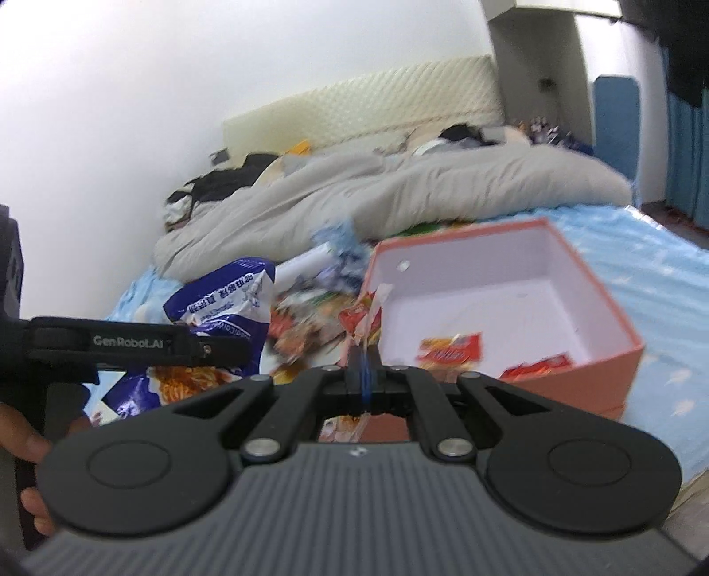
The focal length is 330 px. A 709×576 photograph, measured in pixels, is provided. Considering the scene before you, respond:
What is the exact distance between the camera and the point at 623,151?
1186 mm

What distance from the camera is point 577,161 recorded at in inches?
30.04

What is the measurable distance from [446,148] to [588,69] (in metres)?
1.079

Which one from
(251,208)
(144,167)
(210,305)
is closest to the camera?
(210,305)

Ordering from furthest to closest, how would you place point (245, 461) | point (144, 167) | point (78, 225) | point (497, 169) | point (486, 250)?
point (144, 167) → point (78, 225) → point (497, 169) → point (486, 250) → point (245, 461)

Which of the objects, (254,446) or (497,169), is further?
(497,169)

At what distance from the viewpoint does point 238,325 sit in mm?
213

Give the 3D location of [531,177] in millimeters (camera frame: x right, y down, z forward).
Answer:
(453, -257, 754)

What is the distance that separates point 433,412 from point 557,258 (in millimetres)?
502

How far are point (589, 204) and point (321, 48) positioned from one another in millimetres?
1871

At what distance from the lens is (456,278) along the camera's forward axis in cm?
58.0

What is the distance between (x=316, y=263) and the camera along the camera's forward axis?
0.719 meters

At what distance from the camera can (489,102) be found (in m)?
1.750

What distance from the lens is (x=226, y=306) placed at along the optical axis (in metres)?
0.239

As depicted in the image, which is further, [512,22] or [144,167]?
[144,167]

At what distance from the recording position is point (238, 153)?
205.4 centimetres

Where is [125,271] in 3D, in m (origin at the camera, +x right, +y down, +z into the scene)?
(-1.338, -0.018, 1.542)

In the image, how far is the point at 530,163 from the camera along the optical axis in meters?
0.809

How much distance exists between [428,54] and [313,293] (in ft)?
6.076

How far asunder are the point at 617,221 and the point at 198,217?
1691mm

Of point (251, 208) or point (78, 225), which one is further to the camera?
point (78, 225)

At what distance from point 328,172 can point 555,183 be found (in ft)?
2.265

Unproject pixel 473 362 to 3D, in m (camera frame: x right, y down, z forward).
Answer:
(0.159, 0.122, 0.429)
